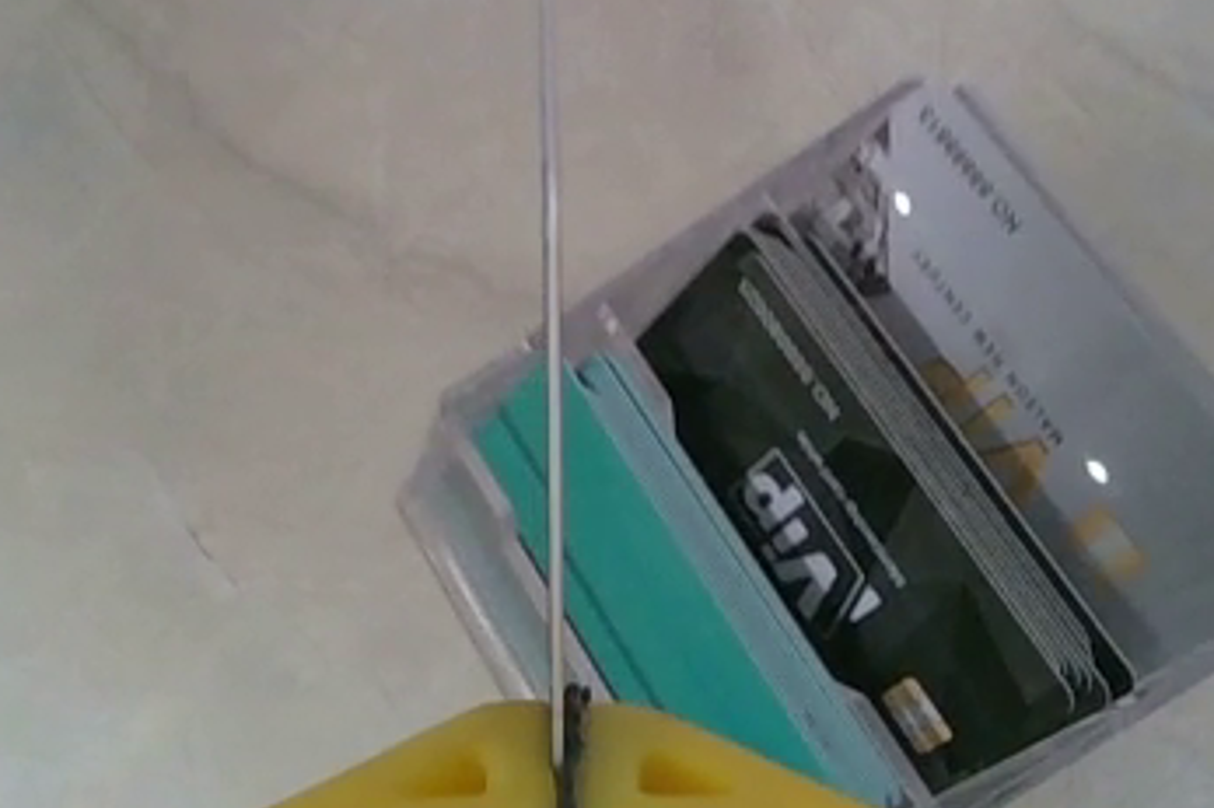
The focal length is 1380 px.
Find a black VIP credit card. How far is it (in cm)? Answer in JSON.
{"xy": [907, 624], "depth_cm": 21.7}
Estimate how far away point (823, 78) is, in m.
0.30
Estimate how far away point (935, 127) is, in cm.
22.4
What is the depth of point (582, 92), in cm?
31.0
